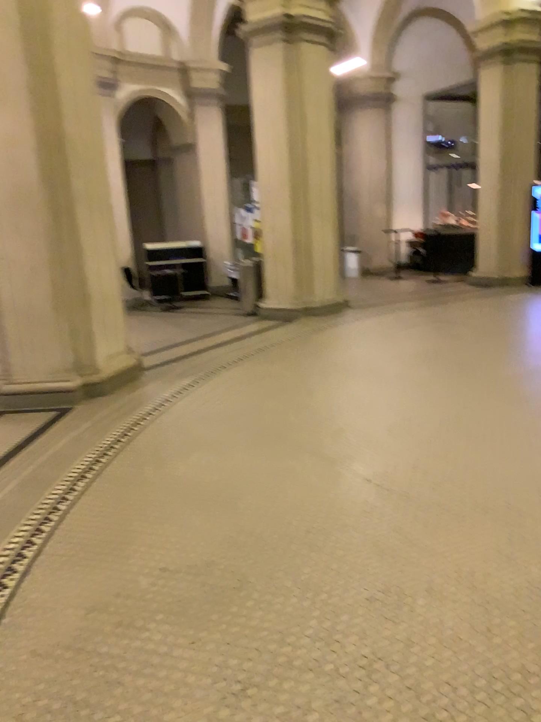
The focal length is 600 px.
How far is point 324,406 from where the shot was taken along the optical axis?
4.59 m

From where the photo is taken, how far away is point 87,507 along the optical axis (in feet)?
10.9

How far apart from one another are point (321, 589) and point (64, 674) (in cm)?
101

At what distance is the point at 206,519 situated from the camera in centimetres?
311

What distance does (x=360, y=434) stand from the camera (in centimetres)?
409

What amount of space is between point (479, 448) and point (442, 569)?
1.40 meters

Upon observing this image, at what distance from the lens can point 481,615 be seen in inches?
88.5

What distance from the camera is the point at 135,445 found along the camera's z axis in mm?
4148

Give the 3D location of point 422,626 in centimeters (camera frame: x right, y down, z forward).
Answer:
(57, 101, 221)

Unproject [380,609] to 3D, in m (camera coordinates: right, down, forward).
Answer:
(0.43, 0.99, 2.32)

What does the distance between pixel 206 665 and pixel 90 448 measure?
2.34 metres

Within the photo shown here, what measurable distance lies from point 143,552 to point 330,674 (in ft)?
3.71

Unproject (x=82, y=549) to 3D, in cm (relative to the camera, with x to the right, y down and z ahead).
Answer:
(-90, 95, 288)

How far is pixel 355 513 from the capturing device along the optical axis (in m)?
3.06

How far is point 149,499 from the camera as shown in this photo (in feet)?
11.0

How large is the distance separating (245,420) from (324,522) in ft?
5.18

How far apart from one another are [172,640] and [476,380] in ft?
11.4

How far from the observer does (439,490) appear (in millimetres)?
3254
